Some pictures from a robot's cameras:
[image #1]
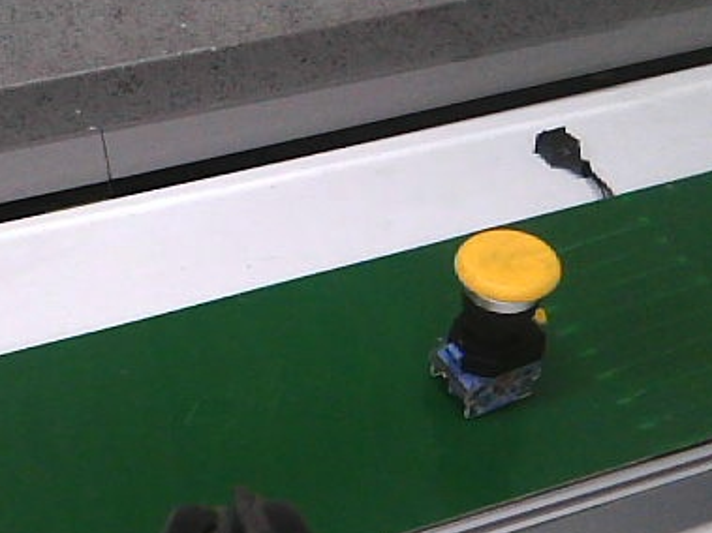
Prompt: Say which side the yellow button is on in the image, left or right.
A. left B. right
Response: B

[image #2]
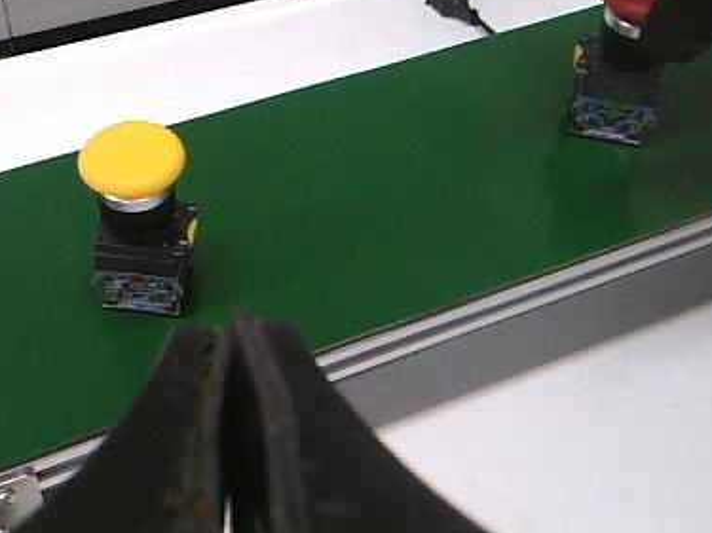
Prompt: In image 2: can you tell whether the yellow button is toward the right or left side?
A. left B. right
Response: A

